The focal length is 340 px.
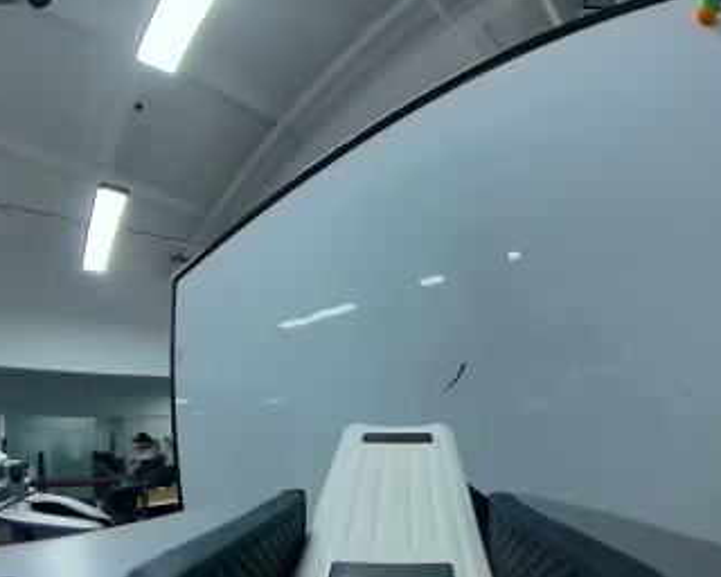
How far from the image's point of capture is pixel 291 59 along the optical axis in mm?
2289

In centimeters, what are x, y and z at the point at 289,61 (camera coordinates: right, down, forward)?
(-53.4, -166.9, 230.1)

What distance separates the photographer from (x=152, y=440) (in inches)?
176.00

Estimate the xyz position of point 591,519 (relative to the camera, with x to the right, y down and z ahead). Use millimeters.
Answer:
(202, 199, 217)

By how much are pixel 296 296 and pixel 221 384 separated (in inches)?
9.74

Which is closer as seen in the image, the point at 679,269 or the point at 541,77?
the point at 679,269

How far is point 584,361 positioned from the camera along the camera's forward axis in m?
0.264

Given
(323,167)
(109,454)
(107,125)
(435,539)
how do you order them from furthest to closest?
(109,454), (107,125), (323,167), (435,539)

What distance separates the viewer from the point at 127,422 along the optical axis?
448.7cm

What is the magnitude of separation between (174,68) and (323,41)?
3.961ft

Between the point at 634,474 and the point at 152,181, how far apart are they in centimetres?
394.3

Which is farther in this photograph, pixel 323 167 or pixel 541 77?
pixel 323 167

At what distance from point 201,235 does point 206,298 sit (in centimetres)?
353.4

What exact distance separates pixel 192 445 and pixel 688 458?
80.3 centimetres

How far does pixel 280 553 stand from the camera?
0.241ft

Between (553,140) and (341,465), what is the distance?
1.295ft

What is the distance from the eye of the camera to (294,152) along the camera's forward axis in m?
2.957

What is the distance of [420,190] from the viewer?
0.435 meters

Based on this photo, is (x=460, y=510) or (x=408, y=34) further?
(x=408, y=34)

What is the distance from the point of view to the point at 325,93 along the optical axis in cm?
248.5

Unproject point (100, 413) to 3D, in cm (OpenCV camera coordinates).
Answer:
(-392.3, 174.3, 422.4)

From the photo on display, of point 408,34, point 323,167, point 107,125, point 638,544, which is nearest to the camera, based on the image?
point 638,544

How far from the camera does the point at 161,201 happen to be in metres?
3.351
